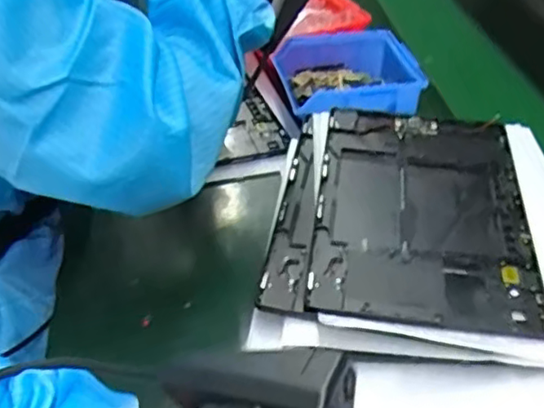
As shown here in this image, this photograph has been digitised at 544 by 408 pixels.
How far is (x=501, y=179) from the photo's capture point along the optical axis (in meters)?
0.507

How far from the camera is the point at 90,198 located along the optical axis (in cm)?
39.7

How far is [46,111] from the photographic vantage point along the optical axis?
0.368 metres

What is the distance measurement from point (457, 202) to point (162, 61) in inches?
9.82

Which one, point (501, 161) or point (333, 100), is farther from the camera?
point (333, 100)

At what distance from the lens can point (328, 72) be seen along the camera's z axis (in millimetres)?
699

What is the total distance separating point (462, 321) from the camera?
39.7 cm

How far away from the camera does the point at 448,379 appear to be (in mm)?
391

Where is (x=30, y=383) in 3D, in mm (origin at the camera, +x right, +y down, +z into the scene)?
(-107, 79, 274)

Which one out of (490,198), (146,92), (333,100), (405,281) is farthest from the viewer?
(333,100)

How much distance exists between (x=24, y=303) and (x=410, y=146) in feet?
1.254

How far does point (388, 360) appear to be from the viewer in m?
0.386

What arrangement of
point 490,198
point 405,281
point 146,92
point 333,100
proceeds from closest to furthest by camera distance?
point 146,92 < point 405,281 < point 490,198 < point 333,100

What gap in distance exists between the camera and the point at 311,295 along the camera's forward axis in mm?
413

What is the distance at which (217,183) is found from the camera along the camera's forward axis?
58.1 centimetres

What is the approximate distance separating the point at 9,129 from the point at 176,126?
0.327ft

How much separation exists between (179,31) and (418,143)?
0.237m

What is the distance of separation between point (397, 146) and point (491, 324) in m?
0.192

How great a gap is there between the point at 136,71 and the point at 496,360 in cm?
28.3

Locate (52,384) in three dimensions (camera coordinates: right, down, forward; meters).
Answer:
(-0.098, 0.081, 0.277)

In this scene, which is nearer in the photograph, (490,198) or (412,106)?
(490,198)

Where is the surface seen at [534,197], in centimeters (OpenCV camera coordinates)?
(20.8, -0.5, 49.8)

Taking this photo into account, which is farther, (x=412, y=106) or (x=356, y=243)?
(x=412, y=106)
